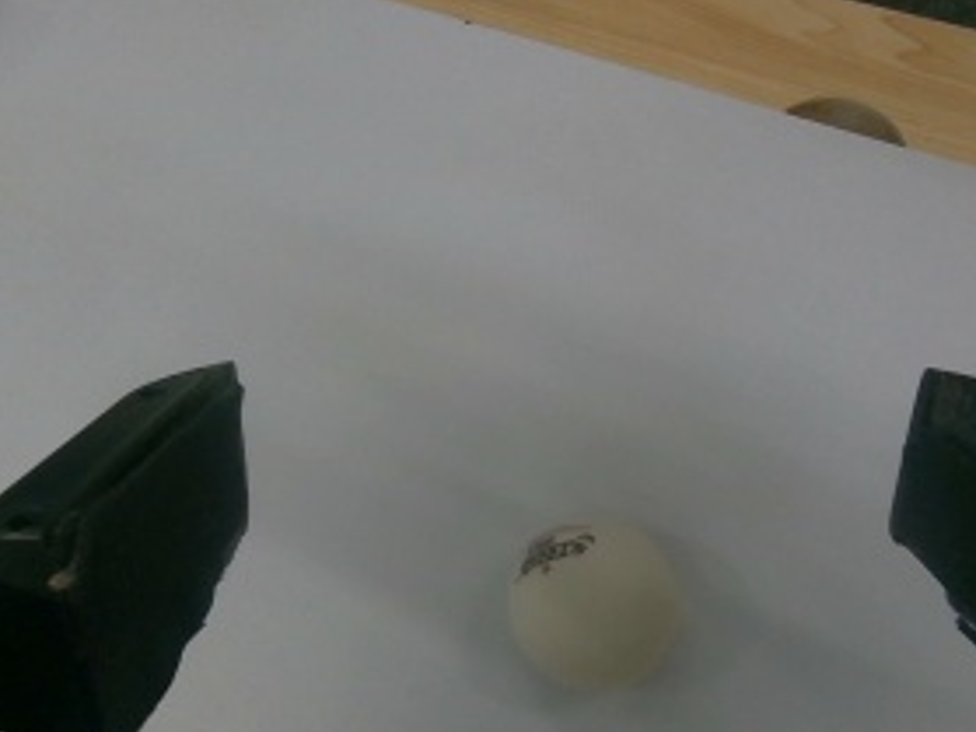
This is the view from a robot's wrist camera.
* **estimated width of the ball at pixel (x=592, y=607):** 4.0 centimeters
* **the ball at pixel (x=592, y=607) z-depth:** 16.8 centimeters
